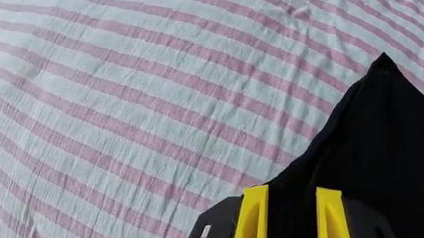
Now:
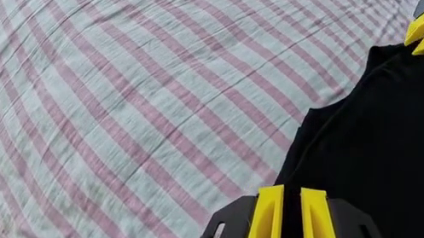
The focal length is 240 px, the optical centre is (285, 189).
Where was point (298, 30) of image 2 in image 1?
[149, 230]
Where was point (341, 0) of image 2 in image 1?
[198, 102]
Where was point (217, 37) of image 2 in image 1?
out of view
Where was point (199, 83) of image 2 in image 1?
out of view
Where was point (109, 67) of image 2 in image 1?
out of view
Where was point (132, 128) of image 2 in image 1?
out of view
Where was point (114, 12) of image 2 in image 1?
out of view
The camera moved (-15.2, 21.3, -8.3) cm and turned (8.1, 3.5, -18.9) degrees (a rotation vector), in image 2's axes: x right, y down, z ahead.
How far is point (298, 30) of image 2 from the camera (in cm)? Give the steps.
Match in image 1: (149, 230)
Lens distortion: too large to triangulate
Depth by eye ≈ 25.6 cm
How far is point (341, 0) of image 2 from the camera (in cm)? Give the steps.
Match in image 1: (198, 102)
Lens distortion: too large to triangulate
Depth by eye ≈ 29.3 cm
